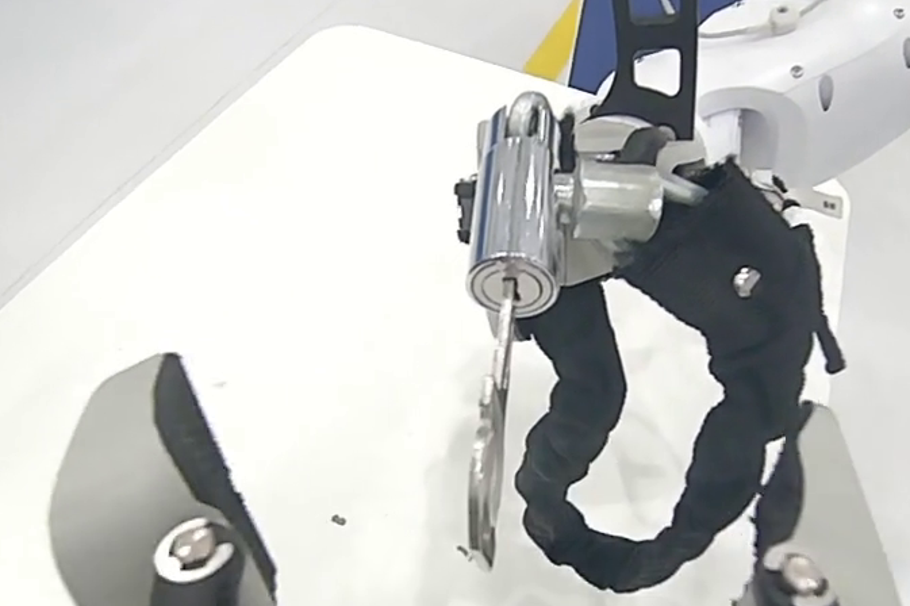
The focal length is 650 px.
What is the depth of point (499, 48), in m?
1.828
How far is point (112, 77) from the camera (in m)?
1.602
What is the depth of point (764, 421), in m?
0.178
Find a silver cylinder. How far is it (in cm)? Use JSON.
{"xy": [514, 227], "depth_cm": 12.7}
